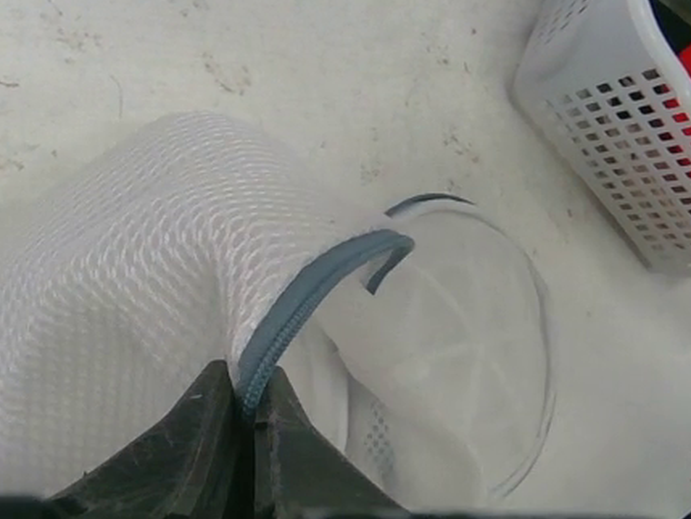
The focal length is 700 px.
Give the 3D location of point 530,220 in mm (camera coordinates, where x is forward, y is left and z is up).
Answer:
(443, -112, 24)

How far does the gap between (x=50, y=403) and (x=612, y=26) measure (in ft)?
1.075

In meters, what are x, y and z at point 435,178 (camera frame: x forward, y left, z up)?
(0.391, -0.048, 0.044)

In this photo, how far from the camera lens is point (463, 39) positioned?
43.7 cm

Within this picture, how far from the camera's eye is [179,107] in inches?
11.51

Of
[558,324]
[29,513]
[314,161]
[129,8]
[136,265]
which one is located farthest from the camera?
[558,324]

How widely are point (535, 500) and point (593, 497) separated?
0.057m

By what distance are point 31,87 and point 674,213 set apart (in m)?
0.381

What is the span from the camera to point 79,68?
0.872 feet

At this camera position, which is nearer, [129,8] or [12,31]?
[12,31]

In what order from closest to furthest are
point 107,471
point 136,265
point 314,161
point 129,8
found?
1. point 107,471
2. point 136,265
3. point 129,8
4. point 314,161

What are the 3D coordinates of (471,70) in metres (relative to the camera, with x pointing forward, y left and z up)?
(0.437, -0.074, 0.114)

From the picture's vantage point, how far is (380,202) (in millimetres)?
359

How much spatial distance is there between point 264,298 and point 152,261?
3.7 cm

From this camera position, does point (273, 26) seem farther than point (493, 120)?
No

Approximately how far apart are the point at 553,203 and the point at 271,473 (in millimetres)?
408

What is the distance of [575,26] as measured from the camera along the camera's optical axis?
1.324 feet

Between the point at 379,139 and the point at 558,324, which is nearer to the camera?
the point at 379,139

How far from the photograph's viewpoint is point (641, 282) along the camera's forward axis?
20.25 inches

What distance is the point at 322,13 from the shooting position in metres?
0.363

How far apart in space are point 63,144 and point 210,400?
177mm

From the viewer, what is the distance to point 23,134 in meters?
0.245

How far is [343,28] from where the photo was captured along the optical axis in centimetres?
37.0
